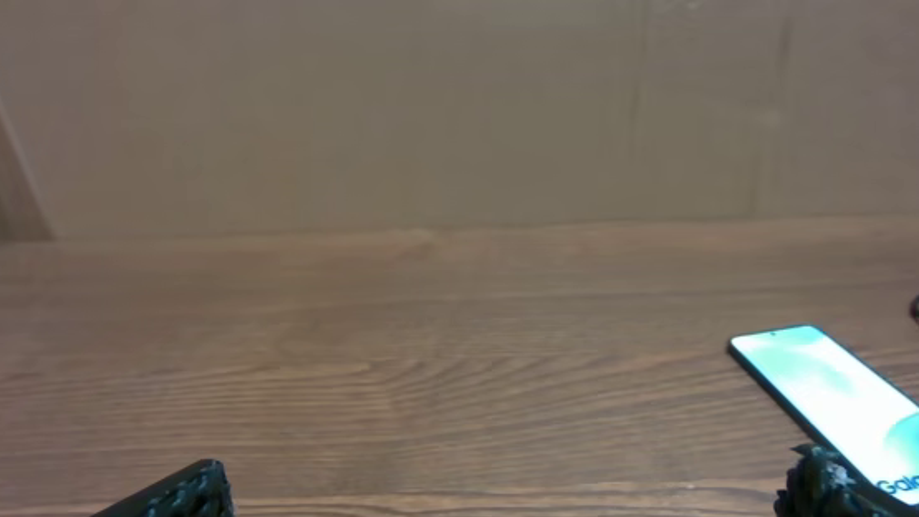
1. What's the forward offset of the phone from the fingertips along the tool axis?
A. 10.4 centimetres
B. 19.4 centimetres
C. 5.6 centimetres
B
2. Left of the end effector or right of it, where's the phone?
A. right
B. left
A
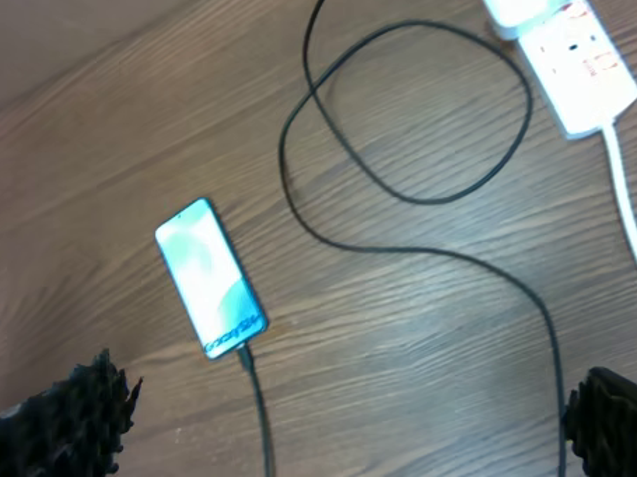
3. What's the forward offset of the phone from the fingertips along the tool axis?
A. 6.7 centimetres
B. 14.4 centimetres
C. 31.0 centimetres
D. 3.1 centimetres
C
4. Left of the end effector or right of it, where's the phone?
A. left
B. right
A
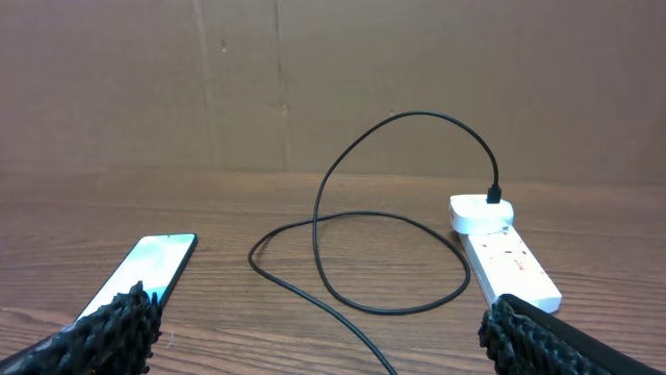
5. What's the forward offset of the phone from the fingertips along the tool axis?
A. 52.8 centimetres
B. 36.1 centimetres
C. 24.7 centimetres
C
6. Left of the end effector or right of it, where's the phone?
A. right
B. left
B
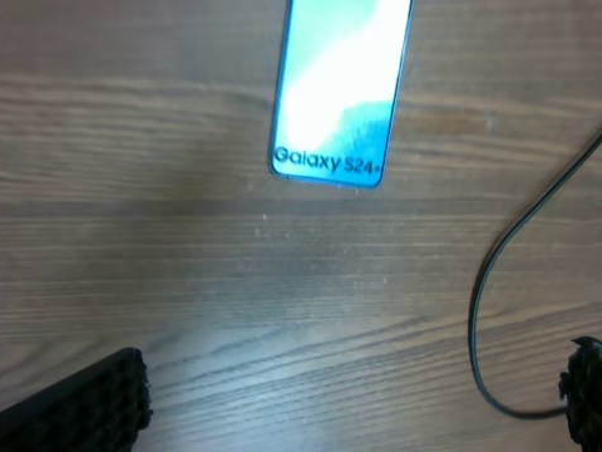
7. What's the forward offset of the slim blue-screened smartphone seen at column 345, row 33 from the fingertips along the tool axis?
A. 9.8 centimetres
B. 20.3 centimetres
B
